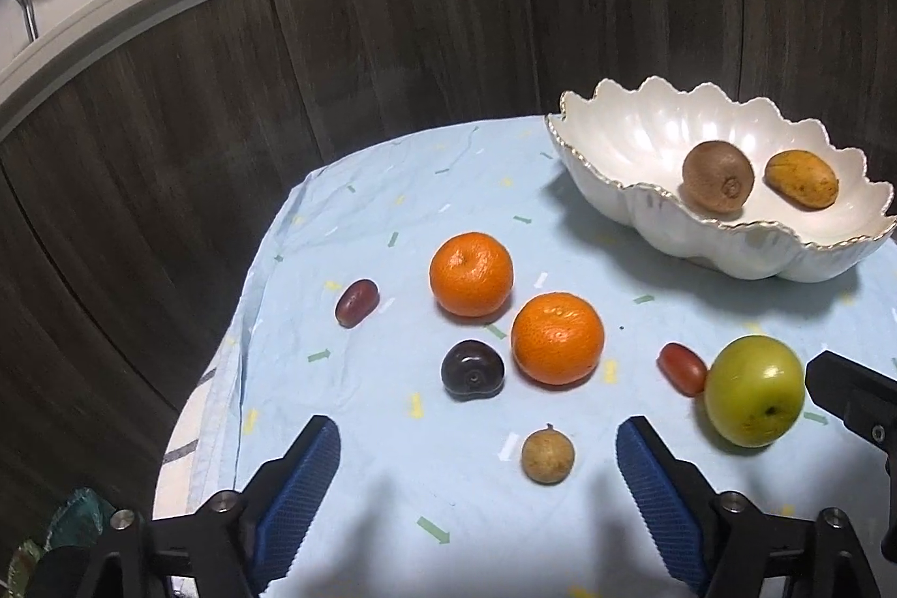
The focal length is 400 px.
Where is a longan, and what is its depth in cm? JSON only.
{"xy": [547, 456], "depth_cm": 14.8}
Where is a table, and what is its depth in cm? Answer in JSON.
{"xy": [364, 208], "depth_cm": 33.7}
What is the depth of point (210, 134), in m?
0.37
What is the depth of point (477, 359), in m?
0.18
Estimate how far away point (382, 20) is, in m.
0.44
